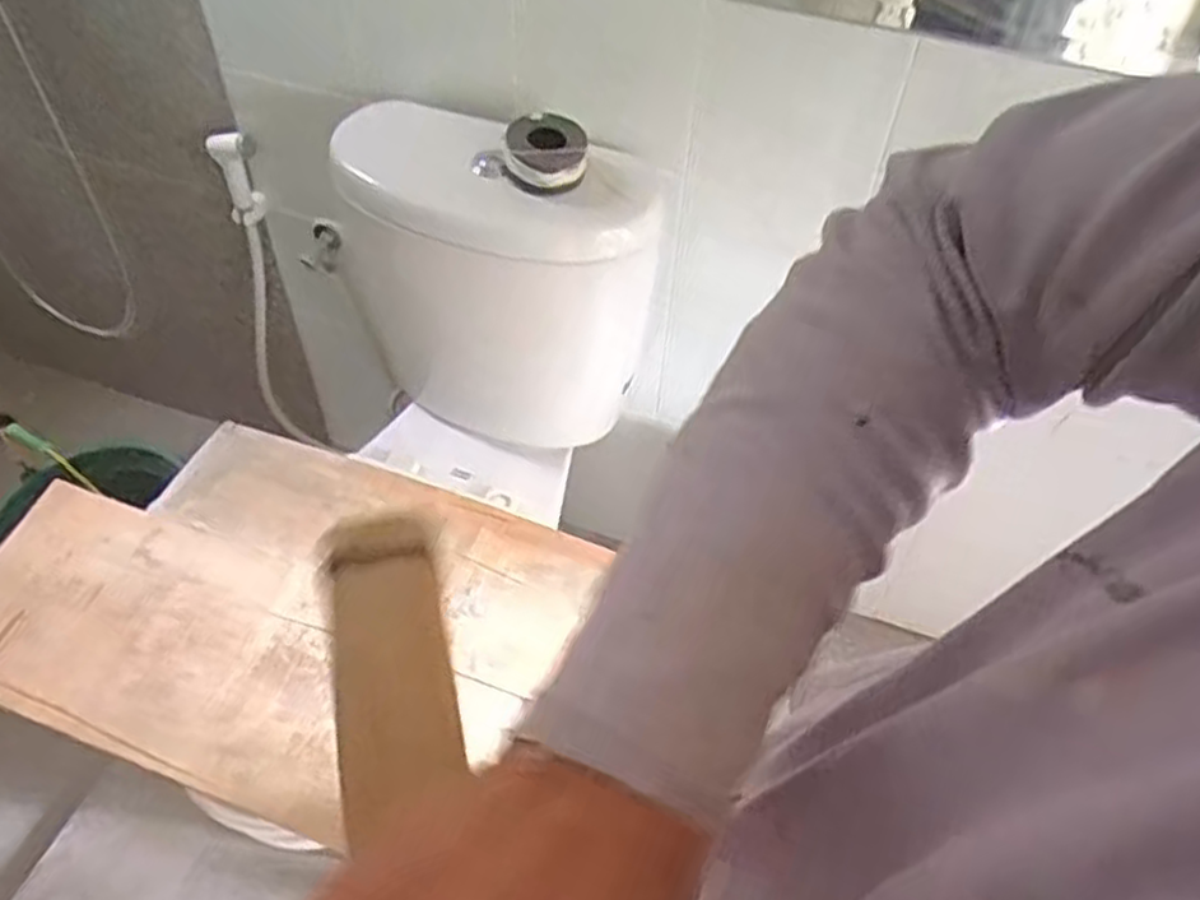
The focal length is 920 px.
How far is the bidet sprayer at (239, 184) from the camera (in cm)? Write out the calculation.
Edge pixels: (220, 132), (255, 224)
Physical size ≈ 13.0 cm
Apparent size = √((255 - 220)² + (224 - 132)²) = 98 px
Distance from the camera = focal length · physical size / apparent size = 920 · 13.0 / 98 = 122.0 cm
